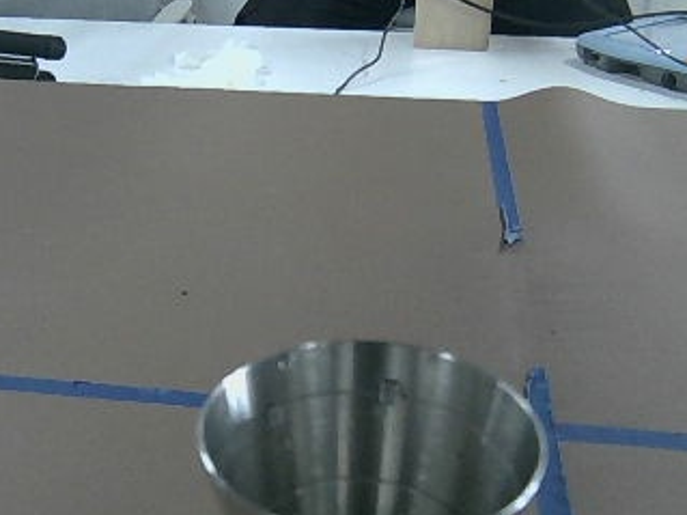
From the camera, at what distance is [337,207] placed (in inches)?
20.72

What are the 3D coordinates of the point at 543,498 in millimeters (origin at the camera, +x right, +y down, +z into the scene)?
(62, 75, 313)

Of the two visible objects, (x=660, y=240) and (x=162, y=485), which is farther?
(x=660, y=240)

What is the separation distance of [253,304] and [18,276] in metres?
0.109

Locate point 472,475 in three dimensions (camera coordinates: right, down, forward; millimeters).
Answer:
(19, 32, 148)

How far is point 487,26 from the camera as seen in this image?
1.286 m

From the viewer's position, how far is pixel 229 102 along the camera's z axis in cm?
70.0

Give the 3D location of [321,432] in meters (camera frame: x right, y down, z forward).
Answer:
(-0.003, 0.027, 0.156)

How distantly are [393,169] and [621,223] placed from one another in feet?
0.435

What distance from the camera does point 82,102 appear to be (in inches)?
27.19

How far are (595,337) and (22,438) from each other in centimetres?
22.6

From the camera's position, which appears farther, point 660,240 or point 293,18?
point 293,18

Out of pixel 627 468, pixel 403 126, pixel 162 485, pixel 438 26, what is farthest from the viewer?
pixel 438 26

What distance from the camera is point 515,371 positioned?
0.383 metres

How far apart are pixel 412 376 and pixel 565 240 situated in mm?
357

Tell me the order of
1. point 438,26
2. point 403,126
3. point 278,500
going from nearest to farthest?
point 278,500 < point 403,126 < point 438,26

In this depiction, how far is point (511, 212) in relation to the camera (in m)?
0.525

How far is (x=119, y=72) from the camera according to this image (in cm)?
115.4

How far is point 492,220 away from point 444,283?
0.079 meters

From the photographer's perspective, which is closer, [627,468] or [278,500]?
[278,500]

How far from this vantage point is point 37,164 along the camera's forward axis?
22.58 inches

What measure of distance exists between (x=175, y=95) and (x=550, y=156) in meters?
0.268

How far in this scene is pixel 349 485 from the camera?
0.157 meters
